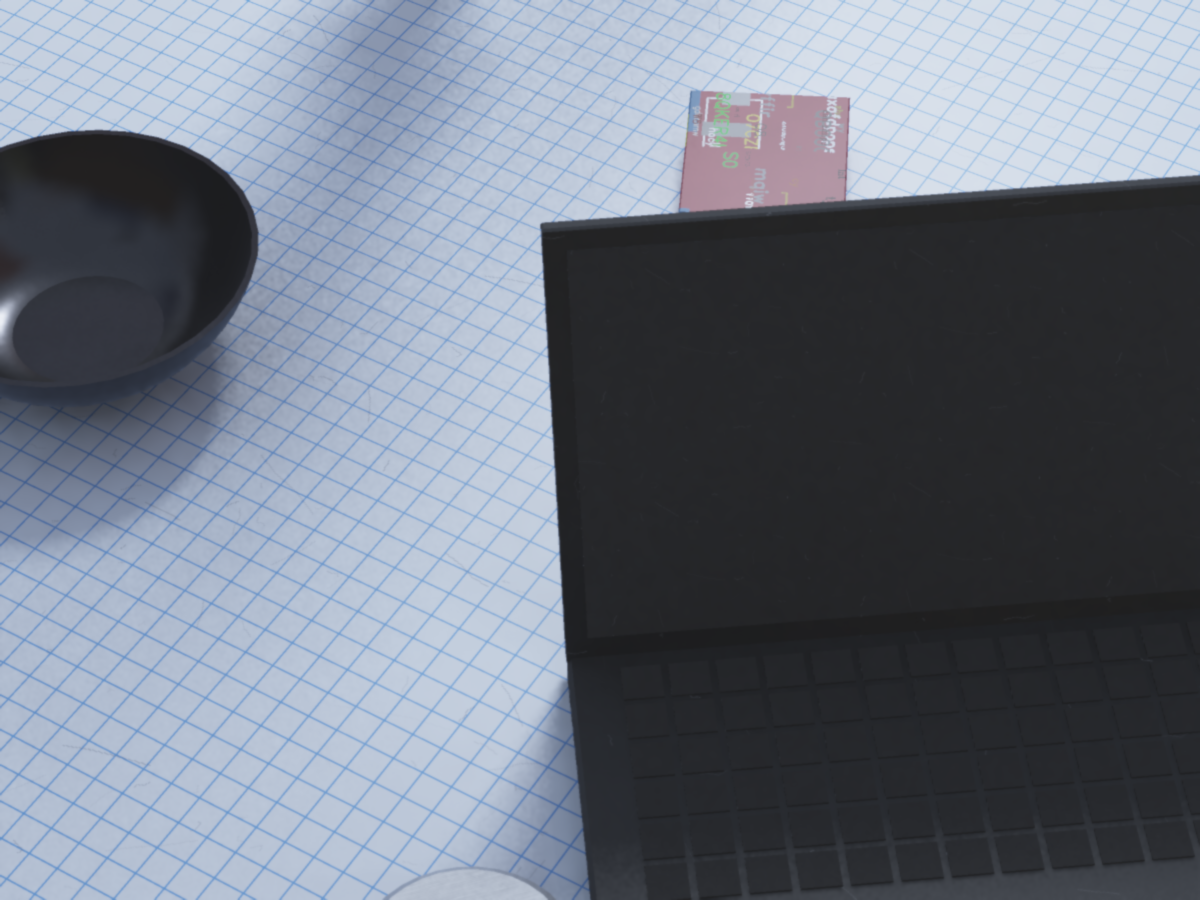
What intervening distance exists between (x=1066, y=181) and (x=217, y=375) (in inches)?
15.97

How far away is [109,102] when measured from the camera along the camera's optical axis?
1.42 m

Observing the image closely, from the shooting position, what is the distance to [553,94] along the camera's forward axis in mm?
1417

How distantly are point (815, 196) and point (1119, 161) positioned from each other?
158 millimetres

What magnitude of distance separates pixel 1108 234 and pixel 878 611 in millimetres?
180

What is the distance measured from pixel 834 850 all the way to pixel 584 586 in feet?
0.47

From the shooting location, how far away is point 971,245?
43.12 inches

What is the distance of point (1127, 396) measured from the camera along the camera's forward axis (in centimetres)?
113.0

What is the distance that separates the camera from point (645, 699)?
1.15 meters

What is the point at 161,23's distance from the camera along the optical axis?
1457mm

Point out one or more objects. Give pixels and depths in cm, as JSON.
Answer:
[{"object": "laptop", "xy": [884, 544], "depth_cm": 115.3}]

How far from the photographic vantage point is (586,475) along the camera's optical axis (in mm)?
1128

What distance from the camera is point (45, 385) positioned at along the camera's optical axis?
121.9 centimetres

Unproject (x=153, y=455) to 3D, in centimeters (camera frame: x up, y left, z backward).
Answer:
(-0.2, 19.2, -126.0)

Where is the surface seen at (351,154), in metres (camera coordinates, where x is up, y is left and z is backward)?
(0.140, 0.118, -1.389)

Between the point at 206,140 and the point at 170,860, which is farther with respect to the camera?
the point at 206,140

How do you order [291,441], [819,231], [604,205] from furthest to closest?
1. [604,205]
2. [291,441]
3. [819,231]
